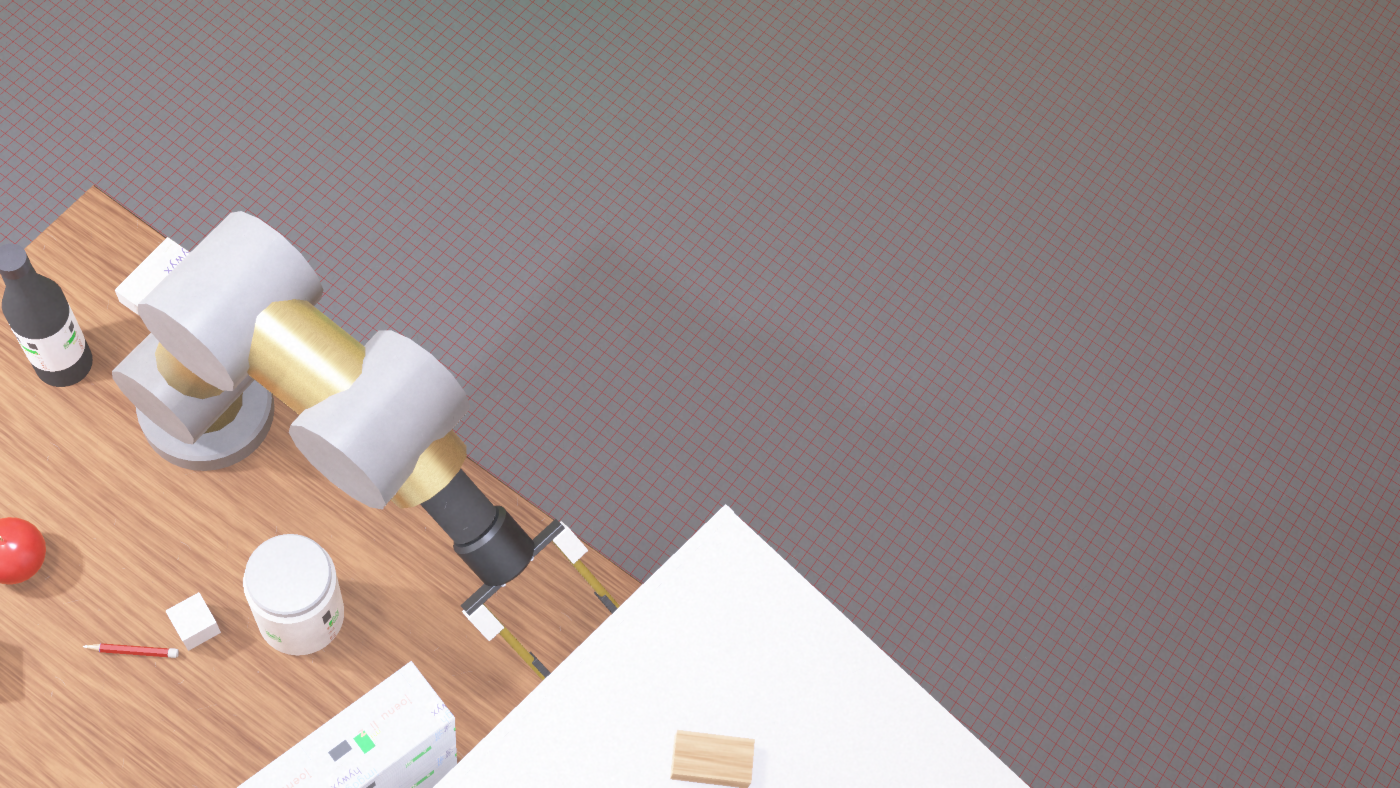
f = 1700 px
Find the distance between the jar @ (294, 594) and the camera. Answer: approx. 1.60 metres
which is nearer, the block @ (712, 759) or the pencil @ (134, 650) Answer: the block
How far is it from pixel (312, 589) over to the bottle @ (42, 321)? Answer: approx. 0.39 metres
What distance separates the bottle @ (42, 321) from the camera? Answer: approx. 1.68 metres
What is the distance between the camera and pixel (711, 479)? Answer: approx. 2.84 metres
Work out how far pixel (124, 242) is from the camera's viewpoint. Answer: approx. 1.88 metres
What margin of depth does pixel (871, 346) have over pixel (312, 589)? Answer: approx. 1.37 metres
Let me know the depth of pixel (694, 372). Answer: approx. 2.91 metres
